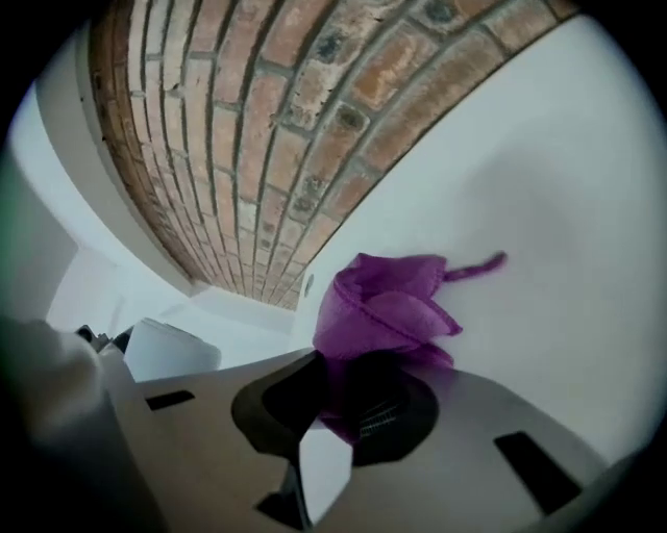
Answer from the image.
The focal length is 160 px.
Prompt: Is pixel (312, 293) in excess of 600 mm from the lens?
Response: no

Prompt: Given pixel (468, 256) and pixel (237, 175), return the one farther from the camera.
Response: pixel (237, 175)

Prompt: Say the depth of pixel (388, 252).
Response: 169 mm

